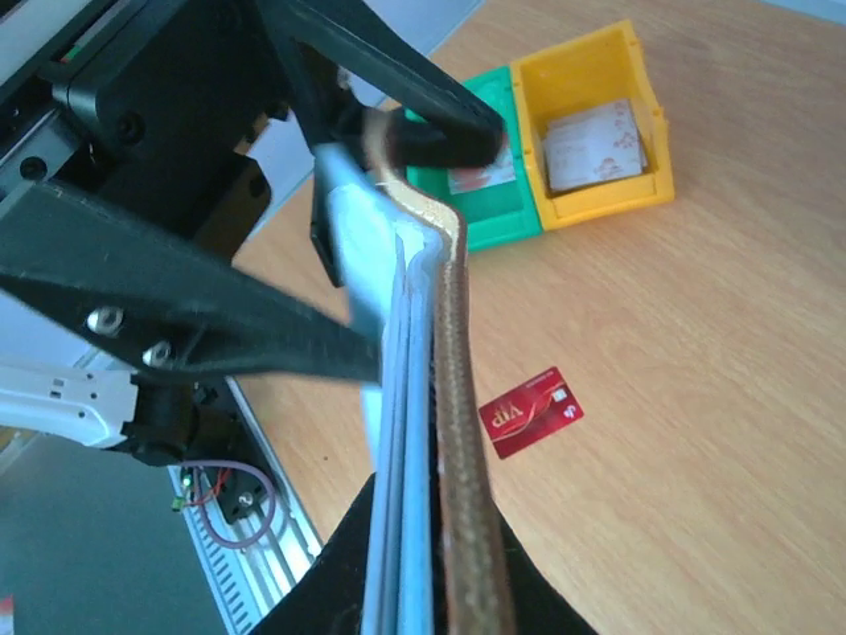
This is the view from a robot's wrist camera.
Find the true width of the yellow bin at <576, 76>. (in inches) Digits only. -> 4.7
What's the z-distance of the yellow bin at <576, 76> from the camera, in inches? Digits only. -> 21.0
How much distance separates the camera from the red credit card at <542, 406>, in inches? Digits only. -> 18.5
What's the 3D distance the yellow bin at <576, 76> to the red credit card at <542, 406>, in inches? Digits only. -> 13.3
